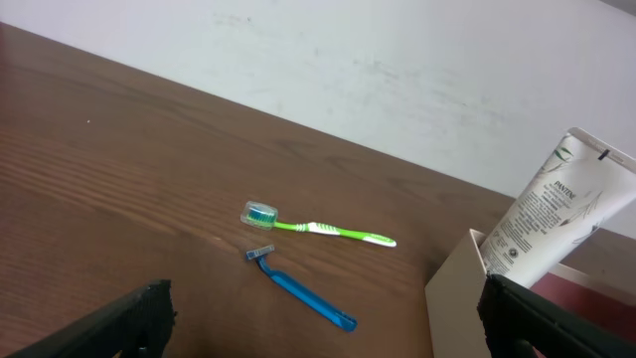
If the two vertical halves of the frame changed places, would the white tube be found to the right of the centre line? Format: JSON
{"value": "no"}
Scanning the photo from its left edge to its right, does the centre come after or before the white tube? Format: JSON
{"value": "before"}
